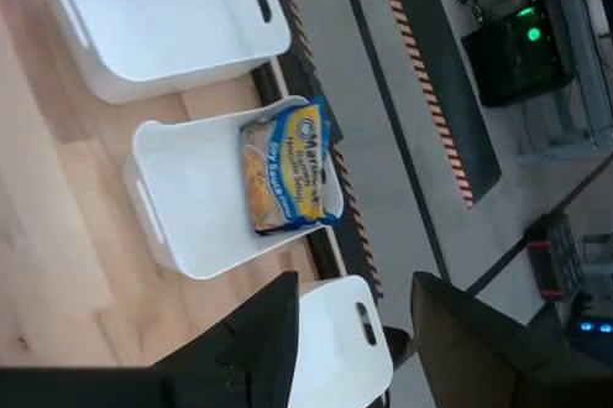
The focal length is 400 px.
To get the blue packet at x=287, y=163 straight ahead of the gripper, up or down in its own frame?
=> Go down.
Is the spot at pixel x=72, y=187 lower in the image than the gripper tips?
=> No.
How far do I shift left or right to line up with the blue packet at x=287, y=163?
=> 4.4 centimeters left, roughly.
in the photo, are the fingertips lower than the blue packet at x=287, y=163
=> Yes.
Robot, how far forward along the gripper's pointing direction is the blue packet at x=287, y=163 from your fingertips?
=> About 30.8 centimeters, forward only.
